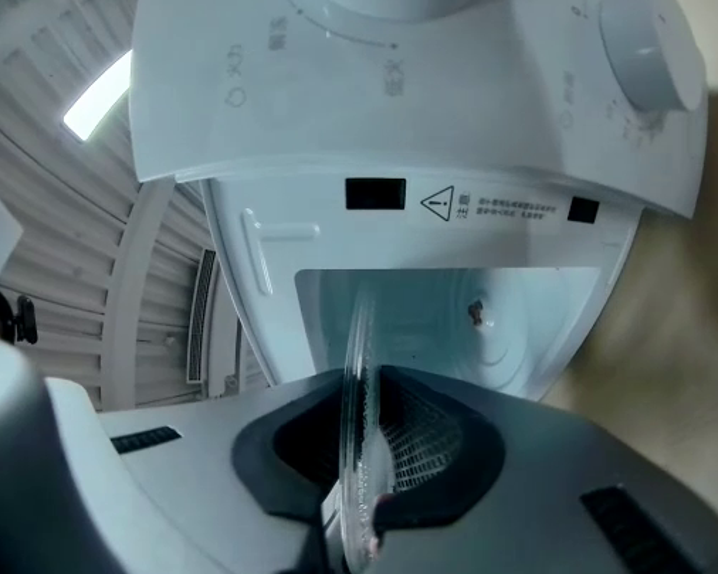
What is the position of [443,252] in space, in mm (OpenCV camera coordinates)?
(36, -14, 86)

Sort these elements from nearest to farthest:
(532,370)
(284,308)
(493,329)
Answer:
(284,308) → (532,370) → (493,329)

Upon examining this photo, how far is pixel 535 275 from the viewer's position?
0.494 feet

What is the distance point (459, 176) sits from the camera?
0.212 ft

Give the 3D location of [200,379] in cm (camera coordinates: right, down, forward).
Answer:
(-166.4, 99.9, 194.3)

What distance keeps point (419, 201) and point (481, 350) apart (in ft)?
0.88

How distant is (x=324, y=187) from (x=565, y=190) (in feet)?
0.34

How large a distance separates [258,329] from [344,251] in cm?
6.7

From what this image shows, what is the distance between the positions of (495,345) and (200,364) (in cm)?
265.2

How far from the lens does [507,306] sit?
0.20 metres

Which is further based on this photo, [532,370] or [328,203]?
[532,370]

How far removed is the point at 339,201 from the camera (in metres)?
0.07

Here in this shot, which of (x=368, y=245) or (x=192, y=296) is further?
(x=192, y=296)

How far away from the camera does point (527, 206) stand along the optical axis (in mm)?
71

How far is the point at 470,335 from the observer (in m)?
0.29

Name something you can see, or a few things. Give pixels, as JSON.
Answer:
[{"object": "control knob", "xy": [650, 53]}]

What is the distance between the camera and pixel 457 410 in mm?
67

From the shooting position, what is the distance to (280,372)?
13.3 centimetres
